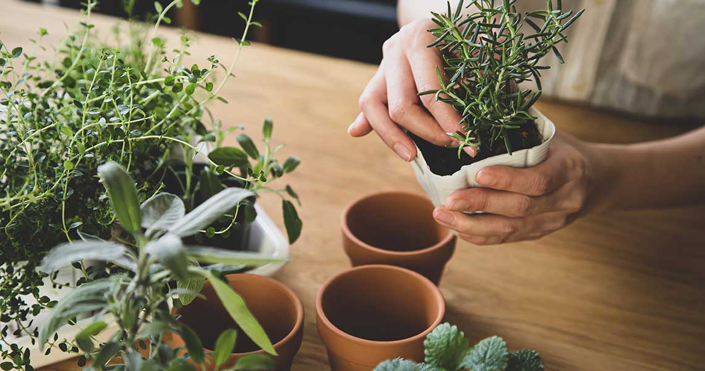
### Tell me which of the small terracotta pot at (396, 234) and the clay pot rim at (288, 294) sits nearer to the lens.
The clay pot rim

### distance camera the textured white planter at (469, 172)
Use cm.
About 61.0 centimeters

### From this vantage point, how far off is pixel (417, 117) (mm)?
About 631 millimeters

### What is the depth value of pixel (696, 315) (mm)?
About 689 millimeters

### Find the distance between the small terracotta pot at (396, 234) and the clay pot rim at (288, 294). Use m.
About 0.141 meters

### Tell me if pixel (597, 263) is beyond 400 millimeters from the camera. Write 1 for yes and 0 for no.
1

